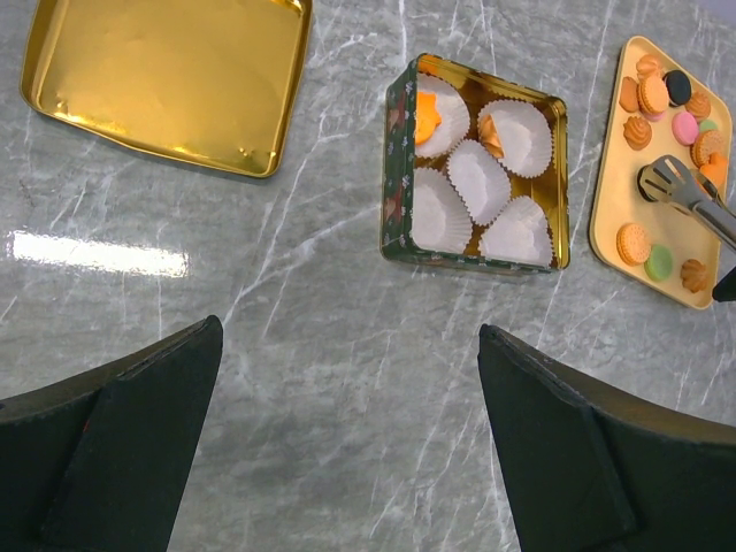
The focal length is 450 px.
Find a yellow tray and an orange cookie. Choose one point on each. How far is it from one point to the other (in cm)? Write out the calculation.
Yellow tray: at (190, 81), depth ≈ 34.3 cm
Orange cookie: at (633, 238), depth ≈ 51.2 cm
Difference in the image plane ≈ 45.4 cm
Depth difference = 51.2 − 34.3 = 16.9 cm
Distance = √(difference in the image plane² + depth difference²) = √(45.4² + 16.9²) = 48.4 cm
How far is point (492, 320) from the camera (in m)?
0.437
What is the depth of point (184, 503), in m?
0.314
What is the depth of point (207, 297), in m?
0.334
